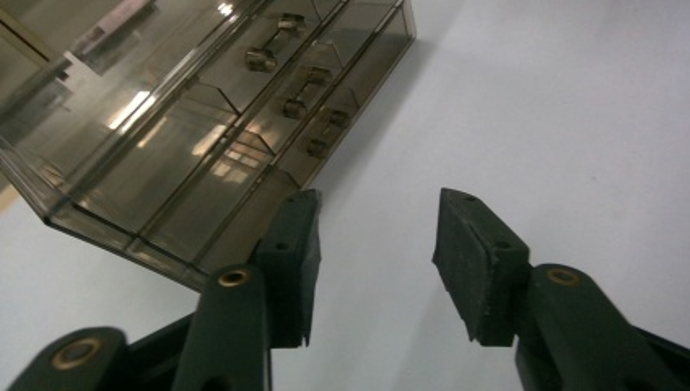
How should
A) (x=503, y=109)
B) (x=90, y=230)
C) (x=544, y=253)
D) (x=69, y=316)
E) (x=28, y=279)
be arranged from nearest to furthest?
(x=90, y=230) < (x=544, y=253) < (x=503, y=109) < (x=69, y=316) < (x=28, y=279)

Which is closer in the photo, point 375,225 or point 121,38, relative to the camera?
point 375,225

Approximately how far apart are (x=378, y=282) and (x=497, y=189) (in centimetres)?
8.1

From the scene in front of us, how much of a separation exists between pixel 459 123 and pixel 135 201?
0.181m

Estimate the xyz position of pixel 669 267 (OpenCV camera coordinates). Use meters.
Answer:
(0.137, 0.031, 0.149)

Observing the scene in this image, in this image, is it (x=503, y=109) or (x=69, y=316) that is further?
(x=69, y=316)

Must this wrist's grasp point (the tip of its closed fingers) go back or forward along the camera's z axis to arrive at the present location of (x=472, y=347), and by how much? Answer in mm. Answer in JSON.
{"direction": "forward", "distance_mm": 42}

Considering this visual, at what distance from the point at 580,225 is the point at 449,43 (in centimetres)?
16.0

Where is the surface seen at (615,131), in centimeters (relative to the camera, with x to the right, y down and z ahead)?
(14.4, -3.4, 18.6)

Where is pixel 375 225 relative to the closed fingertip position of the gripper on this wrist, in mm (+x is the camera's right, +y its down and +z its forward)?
(7, 9, 87)

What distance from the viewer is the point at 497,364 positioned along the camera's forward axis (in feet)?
0.491

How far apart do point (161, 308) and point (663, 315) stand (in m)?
0.253

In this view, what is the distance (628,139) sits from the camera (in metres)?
0.182

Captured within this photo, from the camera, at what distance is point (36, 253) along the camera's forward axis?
27.8cm

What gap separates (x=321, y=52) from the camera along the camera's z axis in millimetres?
200

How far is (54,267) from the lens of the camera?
0.866 feet

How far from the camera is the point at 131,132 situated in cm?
14.0

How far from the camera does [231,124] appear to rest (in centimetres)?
17.2

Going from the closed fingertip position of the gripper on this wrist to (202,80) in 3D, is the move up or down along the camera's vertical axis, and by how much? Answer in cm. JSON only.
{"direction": "up", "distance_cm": 5.8}

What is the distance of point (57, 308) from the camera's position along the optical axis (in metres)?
0.242

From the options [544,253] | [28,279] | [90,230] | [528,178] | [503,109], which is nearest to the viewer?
[90,230]

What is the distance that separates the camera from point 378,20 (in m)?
0.230

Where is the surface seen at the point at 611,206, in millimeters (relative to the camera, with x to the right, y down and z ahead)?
(127, 5, 168)

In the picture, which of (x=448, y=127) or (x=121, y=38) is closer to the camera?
(x=448, y=127)

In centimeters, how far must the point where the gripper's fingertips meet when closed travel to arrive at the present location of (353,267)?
8.4

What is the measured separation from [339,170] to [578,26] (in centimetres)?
18.3

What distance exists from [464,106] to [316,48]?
0.328 feet
